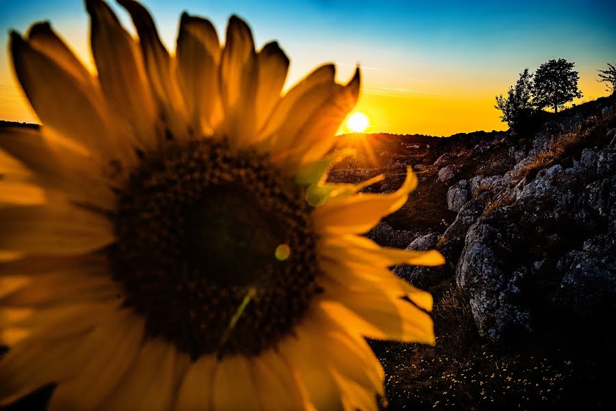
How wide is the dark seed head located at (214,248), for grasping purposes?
~98 millimetres.
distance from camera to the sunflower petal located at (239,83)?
~220 millimetres.
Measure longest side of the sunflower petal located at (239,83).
~58 millimetres.
